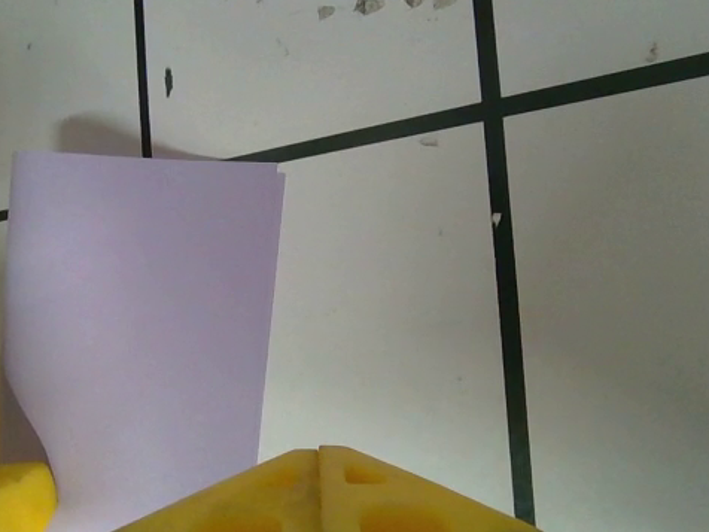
I'm trying to figure out how much farther back the surface at <210, 6> is than the surface at <532, 492>. Any idea? 3.7 centimetres
closer one? the surface at <678, 157> / the surface at <58, 42> The surface at <678, 157>
What's the distance from my viewpoint to the surface at <66, 435>? 17.5 centimetres
Check which of the surface at <673, 111> and the surface at <246, 447> is farther from the camera. The surface at <246, 447>
